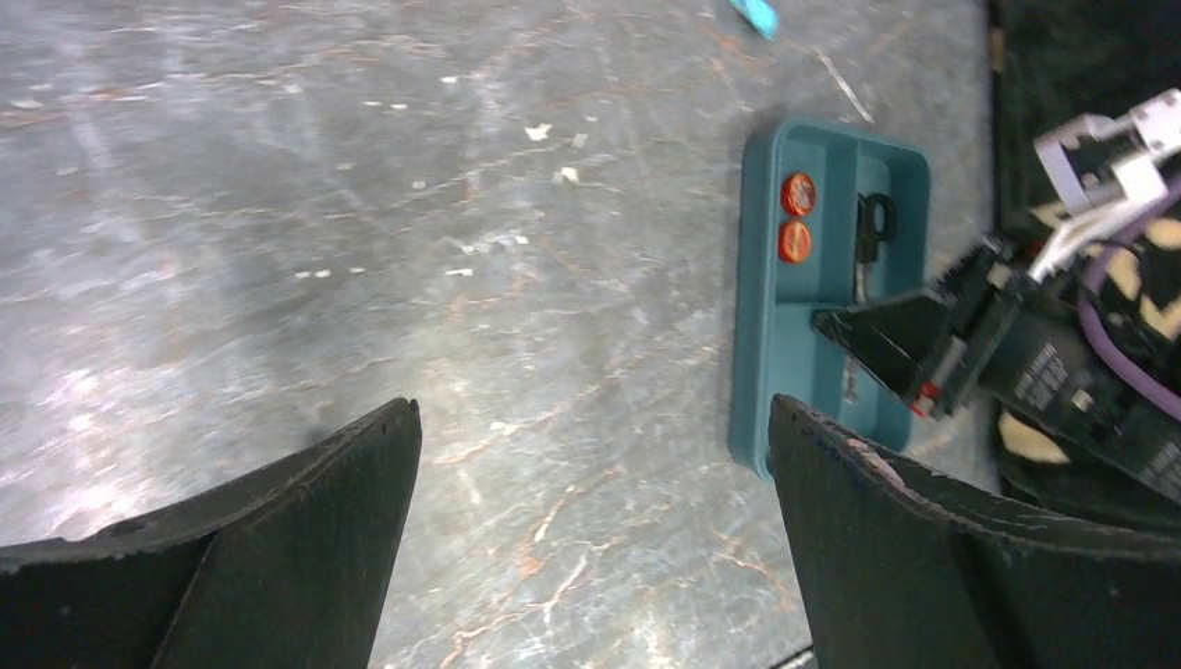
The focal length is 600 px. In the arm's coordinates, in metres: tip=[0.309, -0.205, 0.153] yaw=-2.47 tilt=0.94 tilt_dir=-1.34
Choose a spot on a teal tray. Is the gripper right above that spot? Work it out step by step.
Teal tray: at (788, 363)
Spot straight below the gripper: (434, 362)
Offset right in the picture: about 0.229 m
Offset up in the picture: about -0.014 m
Picture right, in the arm's axes = (cos(yaw), sin(yaw)) = (cos(-2.47), sin(-2.47)) = (-0.783, -0.622)
Picture up, in the arm's axes = (-sin(yaw), cos(yaw)) = (0.622, -0.783)
Move = offset right * picture right + offset up * picture up = 0.229 * (-0.783, -0.622) + (-0.014) * (0.622, -0.783) = (-0.188, -0.131) m
New position = tip + move = (0.309, -0.205) + (-0.188, -0.131) = (0.121, -0.336) m
Length of the move = sqrt((-0.188)^2 + (-0.131)^2) = 0.229 m
Lined up (within 0.02 m)? 0.229 >= 0.02, so no
